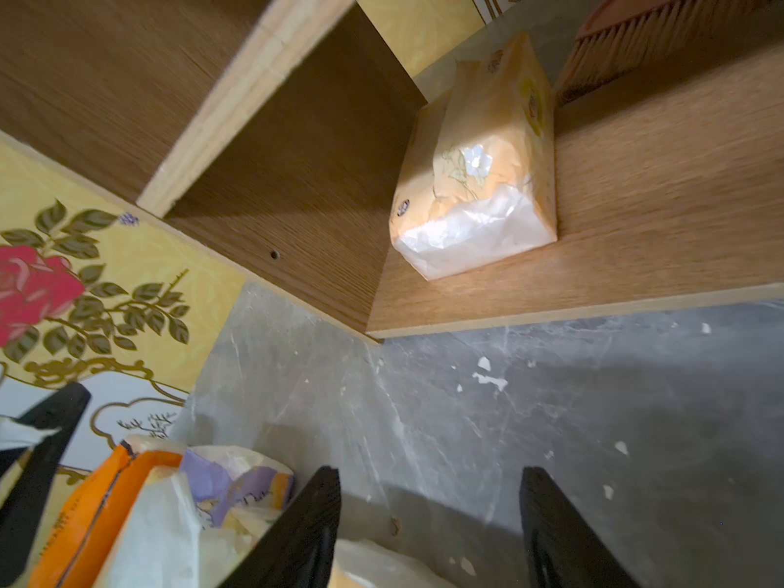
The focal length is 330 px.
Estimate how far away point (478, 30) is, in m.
0.480
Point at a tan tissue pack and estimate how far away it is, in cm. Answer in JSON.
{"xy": [478, 178], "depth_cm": 16.3}
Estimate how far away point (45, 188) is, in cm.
44.3
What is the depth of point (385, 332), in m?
0.241
